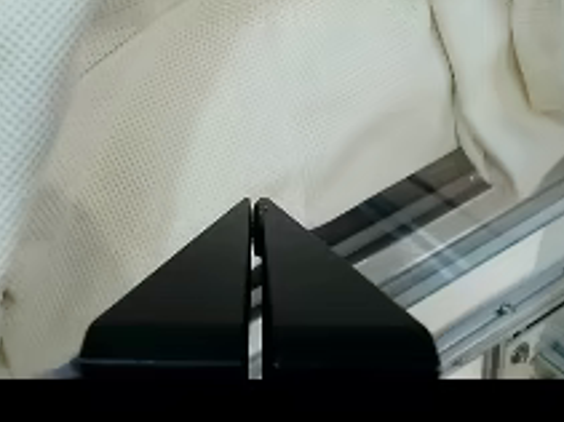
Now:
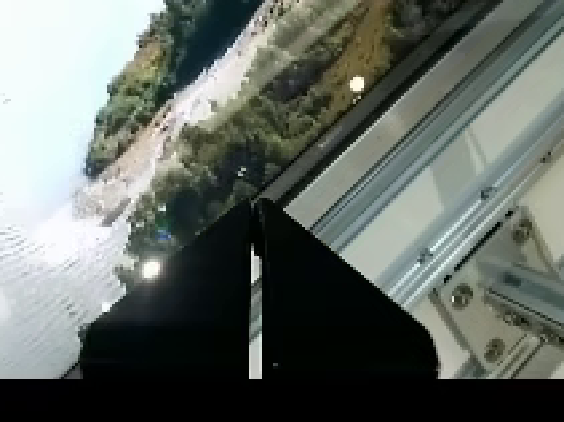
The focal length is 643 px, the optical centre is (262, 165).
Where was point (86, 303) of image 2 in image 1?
hidden
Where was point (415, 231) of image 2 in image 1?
[506, 282]
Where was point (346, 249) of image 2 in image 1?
[453, 283]
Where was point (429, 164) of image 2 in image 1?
[543, 225]
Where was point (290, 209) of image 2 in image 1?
[427, 231]
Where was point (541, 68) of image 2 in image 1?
out of view
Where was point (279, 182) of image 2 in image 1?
[430, 204]
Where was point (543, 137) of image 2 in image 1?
out of view
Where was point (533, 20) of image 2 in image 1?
out of view
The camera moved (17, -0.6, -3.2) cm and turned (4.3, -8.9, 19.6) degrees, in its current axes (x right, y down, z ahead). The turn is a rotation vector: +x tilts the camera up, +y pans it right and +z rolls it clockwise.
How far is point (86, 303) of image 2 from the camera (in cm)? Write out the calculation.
Same point in image 1: hidden, so can't triangulate
Estimated depth ~ 37.6 cm
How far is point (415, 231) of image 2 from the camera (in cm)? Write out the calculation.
Same point in image 1: (506, 282)
Lens distortion: small
Without the rotation = (506, 282) rotated by (-4.3, 8.9, -19.6) degrees = (668, 228)
Disparity in x = 668 - 415 = 253 px
Pixels from centre = 668 - 262 = 406 px
Depth = (focal length * move right - pixels from centre * move ahead) / disparity = (643 * 17 - 406 * (-3.2)) / 253 = (10931 - (-1299.2)) / 253 = 12230.2 / 253 = 48.3 cm
